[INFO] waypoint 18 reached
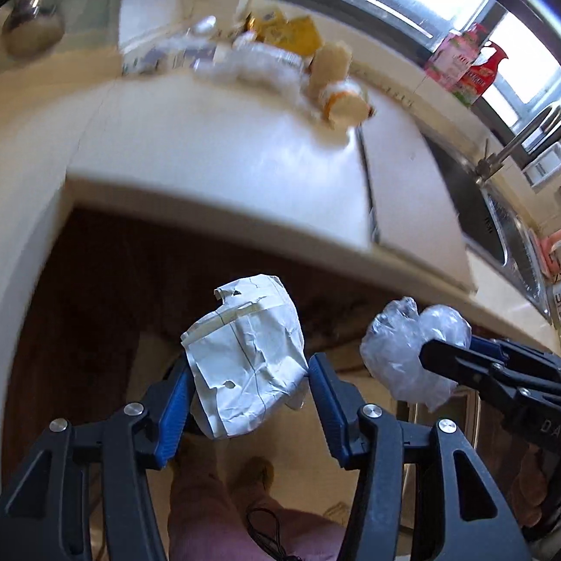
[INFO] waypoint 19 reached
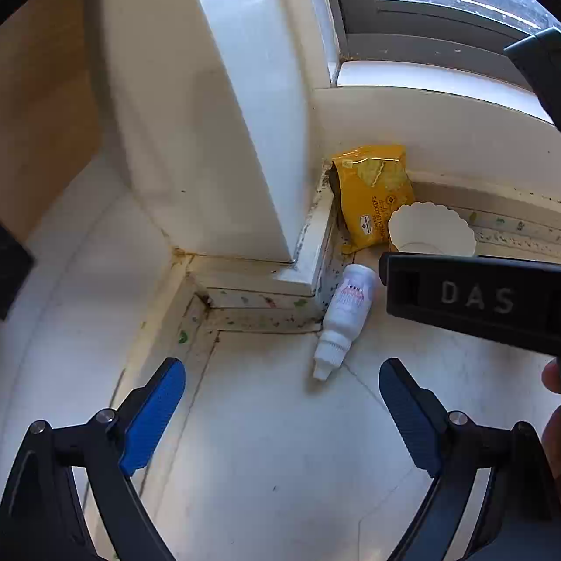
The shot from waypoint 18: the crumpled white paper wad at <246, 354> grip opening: 2.0 in
